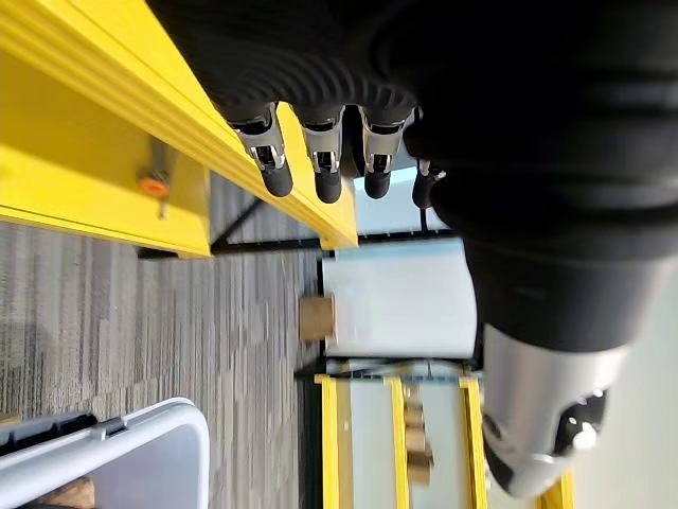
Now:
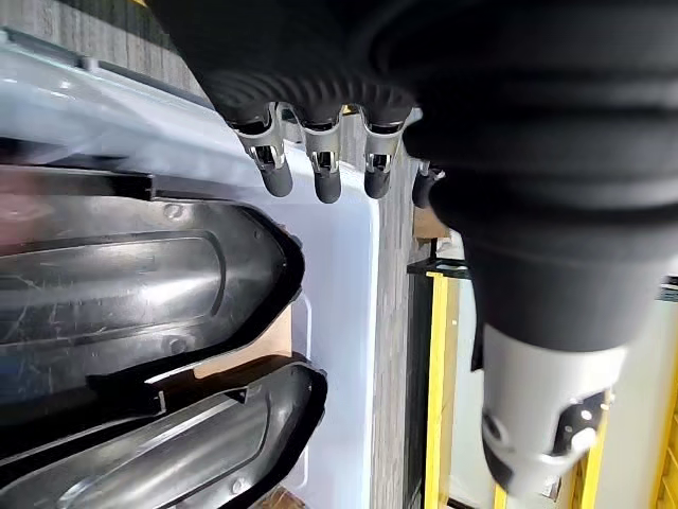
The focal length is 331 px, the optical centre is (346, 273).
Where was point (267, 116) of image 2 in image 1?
on the gripper
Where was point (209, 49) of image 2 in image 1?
on the gripper
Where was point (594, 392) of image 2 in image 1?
on the gripper
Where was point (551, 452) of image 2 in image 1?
on the gripper
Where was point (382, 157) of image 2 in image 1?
on the gripper
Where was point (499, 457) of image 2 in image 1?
on the gripper
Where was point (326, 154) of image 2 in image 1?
on the gripper
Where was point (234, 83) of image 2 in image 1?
on the gripper
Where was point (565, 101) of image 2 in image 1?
on the gripper
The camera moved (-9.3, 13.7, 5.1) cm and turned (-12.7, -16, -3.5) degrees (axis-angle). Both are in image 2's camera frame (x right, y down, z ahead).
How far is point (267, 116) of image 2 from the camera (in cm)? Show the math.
Same point in image 1: it moves with the camera, so can't triangulate
Depth by eye ~ 12.0 cm
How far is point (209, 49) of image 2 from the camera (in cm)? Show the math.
Same point in image 1: it moves with the camera, so can't triangulate
Depth by eye ~ 7.2 cm
